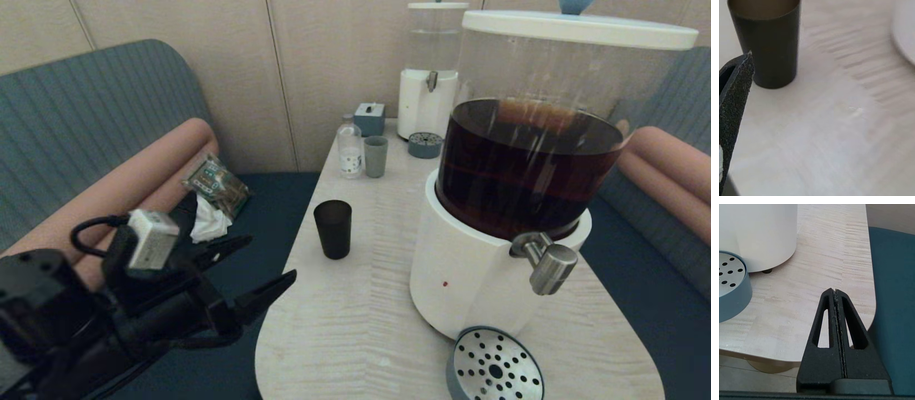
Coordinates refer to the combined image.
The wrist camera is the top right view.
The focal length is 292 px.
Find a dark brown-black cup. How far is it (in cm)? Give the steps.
Location: (765, 30)
Endpoints: (740, 43), (799, 24)
Span in the image = sqrt((799 - 740)**2 + (43 - 24)**2) = 62 px
True span ~ 6.9 cm
Depth = focal length * true span / span in the image = 292 * 6.9 / 62 = 32.5 cm
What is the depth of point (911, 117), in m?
0.353
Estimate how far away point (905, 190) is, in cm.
28.8
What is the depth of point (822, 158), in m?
0.307
